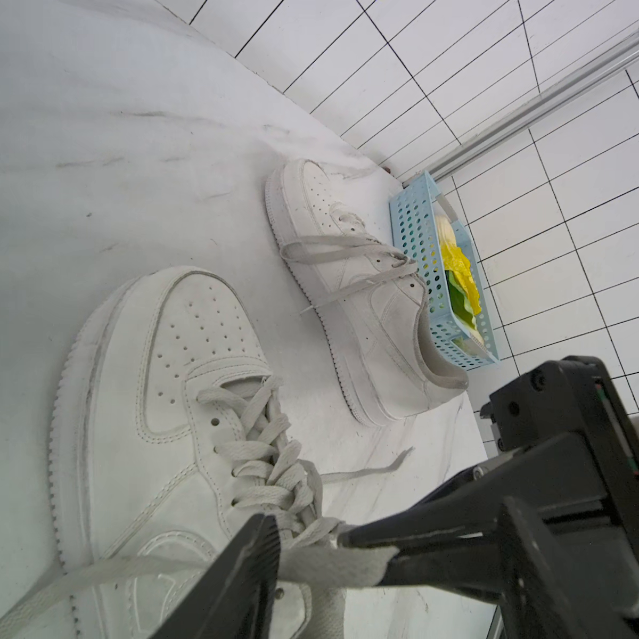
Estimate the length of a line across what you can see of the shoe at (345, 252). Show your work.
Actual span ≈ 25.6 cm
Endpoints: (304, 160), (417, 413)
Span in the image = √((417 − 304)² + (413 − 160)²) = 277 px
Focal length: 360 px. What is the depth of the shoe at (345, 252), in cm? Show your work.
Depth = focal length × actual span ÷ span in the image = 360 × 25.6 ÷ 277 = 33.3 cm
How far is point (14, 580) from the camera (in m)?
0.151
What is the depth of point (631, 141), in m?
0.589
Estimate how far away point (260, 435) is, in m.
0.184
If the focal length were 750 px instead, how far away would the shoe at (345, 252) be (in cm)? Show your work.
Depth = focal length × actual span ÷ span in the image = 750 × 25.6 ÷ 277 = 69.3 cm
